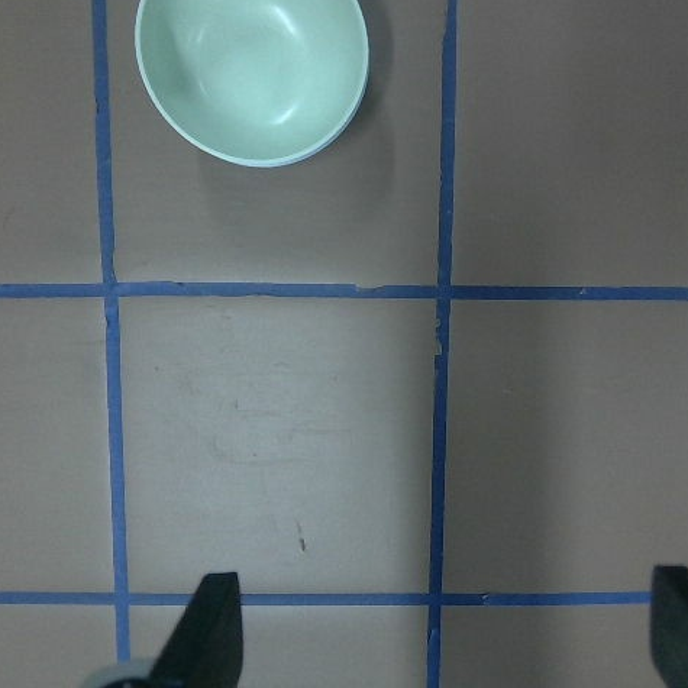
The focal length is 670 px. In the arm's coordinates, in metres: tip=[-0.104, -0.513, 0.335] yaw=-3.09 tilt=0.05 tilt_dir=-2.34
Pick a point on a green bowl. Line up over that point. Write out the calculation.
Green bowl: pixel (252, 73)
Where the gripper would land: (394, 383)
Error right in the image ≈ -0.092 m
Error up in the image ≈ 0.220 m
Image right, in the arm's axes = (cos(yaw), sin(yaw)) = (cos(-3.09), sin(-3.09)) = (-0.999, -0.052)
Image up, in the arm's axes = (-sin(yaw), cos(yaw)) = (0.052, -0.999)
Move = error right × image right + error up × image up = -0.092 × (-0.999, -0.052) + 0.220 × (0.052, -0.999) = (0.103, -0.215) m
Goal = tip + move = (-0.104, -0.513) + (0.103, -0.215) = (-0.001, -0.728) m
Distance to move = √(0.103² + (-0.215)²) = 0.238 m
Already lined up (within 0.02 m)? 0.238 ≥ 0.02, so no
